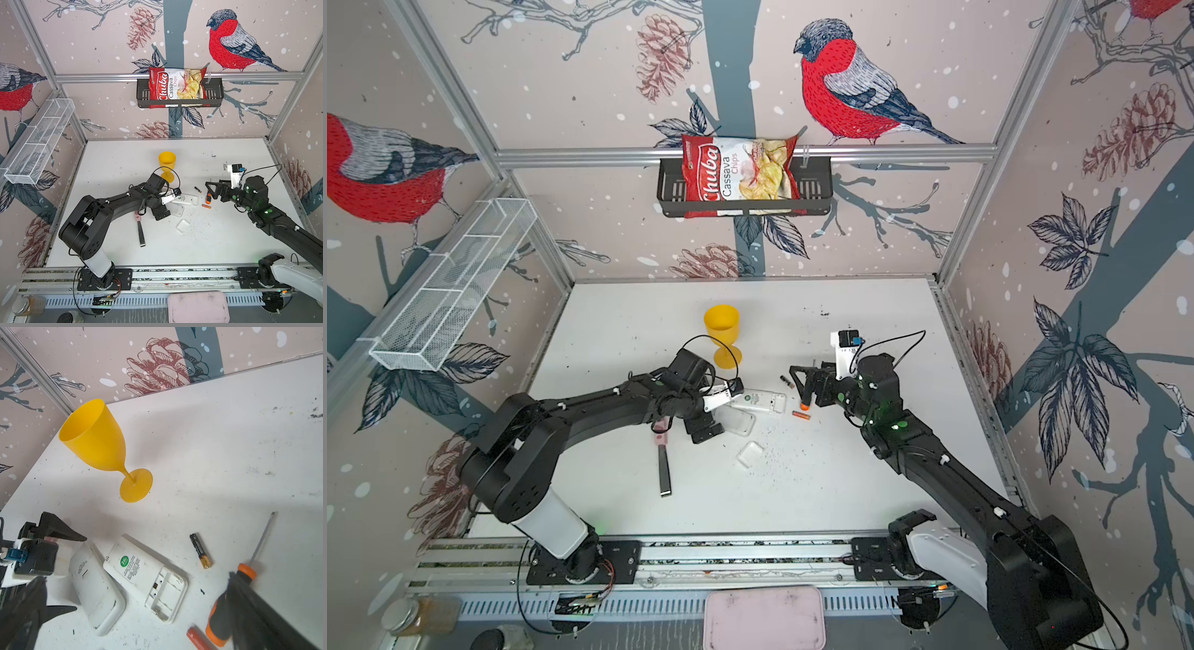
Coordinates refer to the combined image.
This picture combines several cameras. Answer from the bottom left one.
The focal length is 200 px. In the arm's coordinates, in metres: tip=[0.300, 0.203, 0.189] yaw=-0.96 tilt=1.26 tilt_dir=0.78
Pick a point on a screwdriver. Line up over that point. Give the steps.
Screwdriver: pixel (219, 618)
Spot straight below the gripper: (207, 627)
Error right in the image: about 0.013 m
Error up in the image: about 0.006 m
Image right, in the arm's axes = (cos(yaw), sin(yaw)) = (cos(-0.96), sin(-0.96)) = (0.574, -0.819)
Image up, in the arm's axes = (-sin(yaw), cos(yaw)) = (0.819, 0.574)
Move = error right * image right + error up * image up = 0.013 * (0.574, -0.819) + 0.006 * (0.819, 0.574) = (0.012, -0.007) m
Goal = tip + move = (0.300, 0.203) + (0.012, -0.007) = (0.312, 0.196) m
Length of the move = sqrt(0.012^2 + (-0.007)^2) = 0.014 m
Lined up before moving (within 0.02 m)? 0.014 < 0.02, so yes
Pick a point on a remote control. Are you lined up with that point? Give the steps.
Remote control: pixel (144, 573)
Spot straight below the gripper: (207, 627)
Error right in the image: about -0.072 m
Error up in the image: about 0.060 m
Image right, in the arm's axes = (cos(yaw), sin(yaw)) = (cos(-0.96), sin(-0.96)) = (0.574, -0.819)
Image up, in the arm's axes = (-sin(yaw), cos(yaw)) = (0.819, 0.574)
Move = error right * image right + error up * image up = -0.072 * (0.574, -0.819) + 0.060 * (0.819, 0.574) = (0.008, 0.093) m
Goal = tip + move = (0.300, 0.203) + (0.008, 0.093) = (0.308, 0.296) m
Length of the move = sqrt(0.008^2 + 0.093^2) = 0.093 m
Lined up (within 0.02 m)? 0.093 >= 0.02, so no
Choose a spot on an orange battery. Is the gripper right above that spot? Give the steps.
Orange battery: pixel (198, 637)
Spot straight below the gripper: (207, 627)
Error right in the image: about -0.015 m
Error up in the image: about -0.006 m
Image right, in the arm's axes = (cos(yaw), sin(yaw)) = (cos(-0.96), sin(-0.96)) = (0.574, -0.819)
Image up, in the arm's axes = (-sin(yaw), cos(yaw)) = (0.819, 0.574)
Move = error right * image right + error up * image up = -0.015 * (0.574, -0.819) + (-0.006) * (0.819, 0.574) = (-0.014, 0.009) m
Goal = tip + move = (0.300, 0.203) + (-0.014, 0.009) = (0.286, 0.212) m
Length of the move = sqrt((-0.014)^2 + 0.009^2) = 0.017 m
Lined up (within 0.02 m)? 0.017 < 0.02, so yes
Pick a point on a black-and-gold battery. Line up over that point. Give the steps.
Black-and-gold battery: pixel (201, 551)
Spot straight below the gripper: (207, 627)
Error right in the image: about 0.008 m, ignoring height (the point only appears left of the landing spot because of the viewpoint)
Error up in the image: about 0.076 m
Image right, in the arm's axes = (cos(yaw), sin(yaw)) = (cos(-0.96), sin(-0.96)) = (0.574, -0.819)
Image up, in the arm's axes = (-sin(yaw), cos(yaw)) = (0.819, 0.574)
Move = error right * image right + error up * image up = 0.008 * (0.574, -0.819) + 0.076 * (0.819, 0.574) = (0.067, 0.037) m
Goal = tip + move = (0.300, 0.203) + (0.067, 0.037) = (0.367, 0.240) m
Length of the move = sqrt(0.067^2 + 0.037^2) = 0.077 m
Lined up before moving (within 0.02 m)? 0.077 >= 0.02, so no
